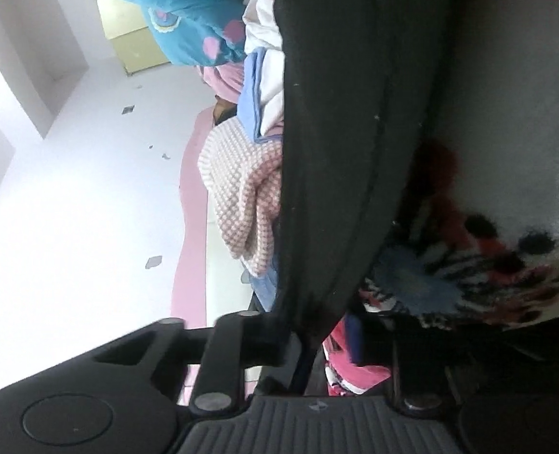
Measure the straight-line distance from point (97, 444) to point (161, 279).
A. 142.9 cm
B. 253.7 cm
A
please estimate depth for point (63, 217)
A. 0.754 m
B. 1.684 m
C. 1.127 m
B
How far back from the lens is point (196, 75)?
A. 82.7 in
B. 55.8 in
A
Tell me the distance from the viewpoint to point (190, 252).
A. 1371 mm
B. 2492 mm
A
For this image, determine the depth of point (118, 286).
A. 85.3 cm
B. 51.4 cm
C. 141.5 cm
C
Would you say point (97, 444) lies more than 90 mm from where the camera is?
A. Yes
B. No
B
